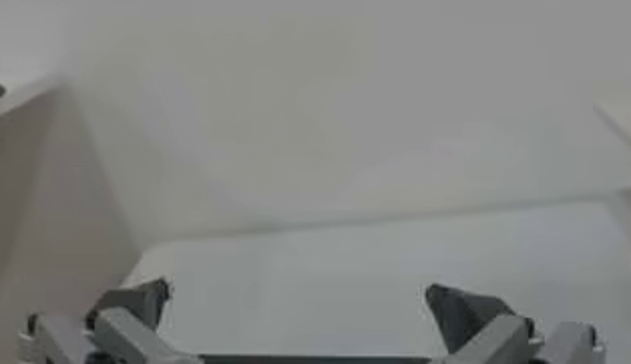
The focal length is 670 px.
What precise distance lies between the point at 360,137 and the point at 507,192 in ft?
0.507

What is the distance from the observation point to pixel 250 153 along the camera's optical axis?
0.690 metres

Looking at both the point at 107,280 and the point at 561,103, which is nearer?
the point at 561,103

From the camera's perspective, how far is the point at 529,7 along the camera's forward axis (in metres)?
0.625

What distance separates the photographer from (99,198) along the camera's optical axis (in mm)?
723

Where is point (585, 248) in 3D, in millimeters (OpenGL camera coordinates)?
(227, -55, -581)

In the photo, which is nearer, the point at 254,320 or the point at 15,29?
the point at 254,320

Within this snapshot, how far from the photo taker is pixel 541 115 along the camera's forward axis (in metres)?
0.652

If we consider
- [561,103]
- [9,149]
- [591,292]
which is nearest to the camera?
[591,292]

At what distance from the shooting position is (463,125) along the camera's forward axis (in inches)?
26.03

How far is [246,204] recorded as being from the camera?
2.312 feet

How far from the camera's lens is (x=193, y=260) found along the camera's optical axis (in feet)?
2.154

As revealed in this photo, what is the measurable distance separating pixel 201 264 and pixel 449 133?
0.901 ft

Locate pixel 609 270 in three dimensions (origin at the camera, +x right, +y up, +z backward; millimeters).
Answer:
(232, -69, -546)

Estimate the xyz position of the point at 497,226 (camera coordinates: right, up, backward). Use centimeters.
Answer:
(17.0, -4.1, -64.0)

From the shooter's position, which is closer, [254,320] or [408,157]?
[254,320]

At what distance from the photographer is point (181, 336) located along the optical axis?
0.535m

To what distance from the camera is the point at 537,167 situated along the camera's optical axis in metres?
0.667

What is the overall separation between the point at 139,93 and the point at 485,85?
35.0 cm

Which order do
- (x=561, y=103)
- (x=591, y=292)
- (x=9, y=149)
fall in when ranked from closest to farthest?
1. (x=591, y=292)
2. (x=561, y=103)
3. (x=9, y=149)

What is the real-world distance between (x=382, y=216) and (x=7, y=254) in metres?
0.436

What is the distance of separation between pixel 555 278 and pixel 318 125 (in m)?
0.264

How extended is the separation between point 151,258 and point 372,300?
0.248m
